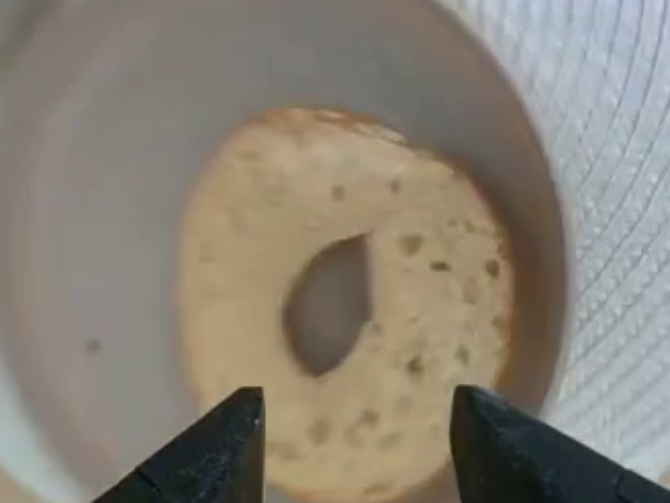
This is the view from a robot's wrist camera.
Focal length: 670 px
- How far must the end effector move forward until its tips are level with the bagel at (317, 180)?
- 0.085m
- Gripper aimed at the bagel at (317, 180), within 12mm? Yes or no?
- No
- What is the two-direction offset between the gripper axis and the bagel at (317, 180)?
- Left: 0.008m; up: 0.026m
